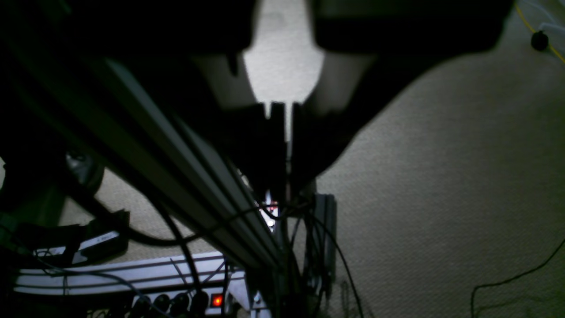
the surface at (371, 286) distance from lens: 568 mm
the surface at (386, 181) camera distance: 719 mm
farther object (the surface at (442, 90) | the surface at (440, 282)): the surface at (442, 90)
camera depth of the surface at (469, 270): 568 mm
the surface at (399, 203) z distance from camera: 674 mm
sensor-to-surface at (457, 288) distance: 550 mm
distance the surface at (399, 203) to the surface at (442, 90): 537 mm
